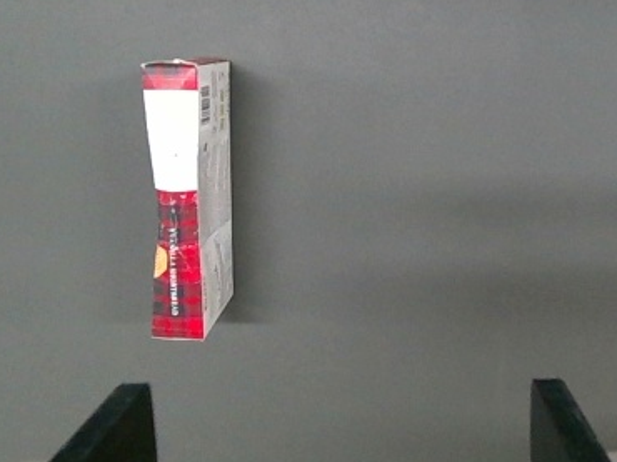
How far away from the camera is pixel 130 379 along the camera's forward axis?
636mm

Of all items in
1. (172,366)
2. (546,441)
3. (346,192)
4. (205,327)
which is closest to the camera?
(546,441)

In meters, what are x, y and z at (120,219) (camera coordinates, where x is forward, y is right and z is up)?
(0.578, -0.159, 0.011)

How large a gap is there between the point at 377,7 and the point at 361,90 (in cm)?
6.8

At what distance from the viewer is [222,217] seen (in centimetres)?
53.3

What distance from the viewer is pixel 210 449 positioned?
0.632 metres

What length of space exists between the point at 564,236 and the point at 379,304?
6.77 inches

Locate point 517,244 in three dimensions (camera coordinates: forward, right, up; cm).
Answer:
(54.6, 18.1, -1.2)

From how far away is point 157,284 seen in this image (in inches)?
19.75

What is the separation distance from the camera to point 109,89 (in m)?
0.546

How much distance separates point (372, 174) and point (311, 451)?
268 millimetres

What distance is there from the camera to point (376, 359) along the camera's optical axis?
0.589 metres

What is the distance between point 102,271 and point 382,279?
0.245 meters

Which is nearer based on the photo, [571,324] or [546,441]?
[546,441]

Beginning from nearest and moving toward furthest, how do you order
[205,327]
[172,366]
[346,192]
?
[205,327], [346,192], [172,366]

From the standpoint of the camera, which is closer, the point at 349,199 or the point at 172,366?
the point at 349,199

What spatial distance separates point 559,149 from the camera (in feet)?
1.702

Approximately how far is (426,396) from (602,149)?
0.270 m

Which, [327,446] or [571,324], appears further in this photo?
[327,446]

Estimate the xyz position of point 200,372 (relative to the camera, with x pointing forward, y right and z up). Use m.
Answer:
(0.611, -0.095, -0.127)

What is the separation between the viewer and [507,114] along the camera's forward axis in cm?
51.7

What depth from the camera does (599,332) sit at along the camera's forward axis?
56.1cm

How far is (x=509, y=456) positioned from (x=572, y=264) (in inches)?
7.77
